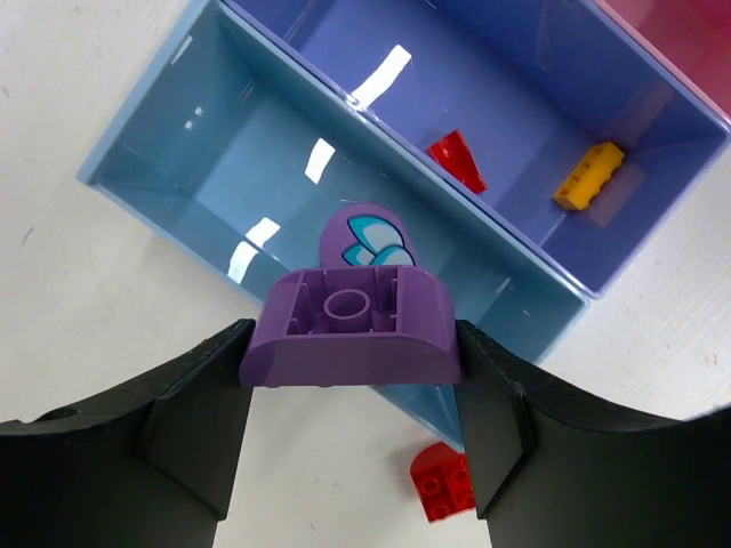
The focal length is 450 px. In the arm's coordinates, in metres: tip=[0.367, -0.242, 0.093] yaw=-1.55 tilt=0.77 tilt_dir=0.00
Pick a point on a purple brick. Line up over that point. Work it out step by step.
Purple brick: at (354, 324)
Where the gripper would land: (351, 329)
Offset right in the picture ≈ 0.001 m
Offset up in the picture ≈ 0.007 m
Picture right, in the arm's axes = (cos(yaw), sin(yaw)) = (cos(-1.55), sin(-1.55)) = (0.021, -1.000)
Picture up, in the arm's axes = (-sin(yaw), cos(yaw)) = (1.000, 0.021)
Move = offset right × picture right + offset up × picture up = 0.001 × (0.021, -1.000) + 0.007 × (1.000, 0.021) = (0.007, -0.001) m
Goal = tip + move = (0.367, -0.242) + (0.007, -0.001) = (0.374, -0.243) m
Length of the move = √(0.007² + (-0.001)²) = 0.007 m
Lined up already (within 0.02 m)? 0.007 < 0.02, so yes
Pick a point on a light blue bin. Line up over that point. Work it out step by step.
Light blue bin: at (232, 151)
Where the gripper would land: (351, 329)
Offset right in the picture ≈ -0.058 m
Offset up in the picture ≈ 0.070 m
Picture right, in the arm's axes = (cos(yaw), sin(yaw)) = (cos(-1.55), sin(-1.55)) = (0.021, -1.000)
Picture up, in the arm's axes = (-sin(yaw), cos(yaw)) = (1.000, 0.021)
Move = offset right × picture right + offset up × picture up = -0.058 × (0.021, -1.000) + 0.070 × (1.000, 0.021) = (0.069, 0.059) m
Goal = tip + move = (0.367, -0.242) + (0.069, 0.059) = (0.436, -0.183) m
Length of the move = √(0.069² + 0.059²) = 0.091 m
Lined up already (within 0.02 m)? 0.091 ≥ 0.02, so no
